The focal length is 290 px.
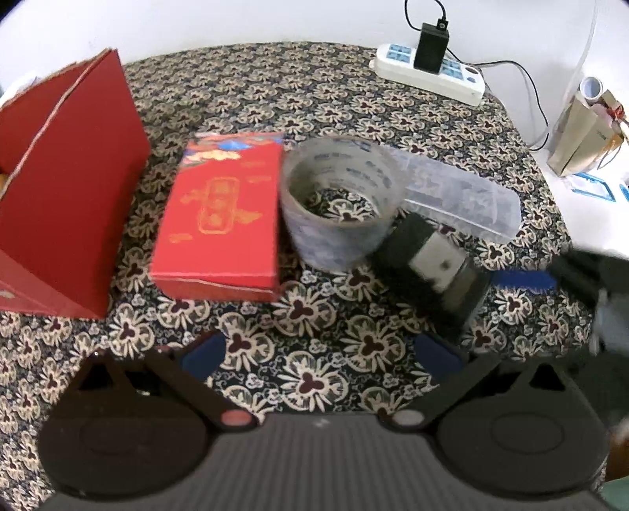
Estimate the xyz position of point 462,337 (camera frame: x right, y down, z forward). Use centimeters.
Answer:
(10.5, 5.7, 19.9)

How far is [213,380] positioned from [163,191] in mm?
177

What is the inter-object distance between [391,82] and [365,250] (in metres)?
0.307

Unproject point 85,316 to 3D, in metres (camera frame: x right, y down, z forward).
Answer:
(-0.188, 0.043, 0.170)

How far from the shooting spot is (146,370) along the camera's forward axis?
78 mm

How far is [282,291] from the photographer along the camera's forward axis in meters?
0.206

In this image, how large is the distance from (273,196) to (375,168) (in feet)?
0.267

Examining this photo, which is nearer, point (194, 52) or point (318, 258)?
point (318, 258)

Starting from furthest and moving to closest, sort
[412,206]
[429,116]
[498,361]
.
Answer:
[429,116]
[412,206]
[498,361]

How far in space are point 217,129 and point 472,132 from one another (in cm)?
31.5

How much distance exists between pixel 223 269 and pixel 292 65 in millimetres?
360

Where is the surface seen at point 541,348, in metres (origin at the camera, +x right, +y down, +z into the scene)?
(0.192, 0.076, 0.198)

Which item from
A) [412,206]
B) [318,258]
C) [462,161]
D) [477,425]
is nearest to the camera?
[477,425]

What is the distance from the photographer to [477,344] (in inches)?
7.80

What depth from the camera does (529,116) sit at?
519 millimetres

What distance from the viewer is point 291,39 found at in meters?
0.410

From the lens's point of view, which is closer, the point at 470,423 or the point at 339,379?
the point at 470,423

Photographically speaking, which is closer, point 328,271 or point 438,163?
point 328,271

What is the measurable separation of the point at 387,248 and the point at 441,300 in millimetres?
53

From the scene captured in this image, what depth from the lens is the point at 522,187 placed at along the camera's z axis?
0.939 ft

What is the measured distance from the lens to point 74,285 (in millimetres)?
144

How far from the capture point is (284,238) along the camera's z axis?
8.84 inches

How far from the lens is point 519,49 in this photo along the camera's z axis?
14.85 inches
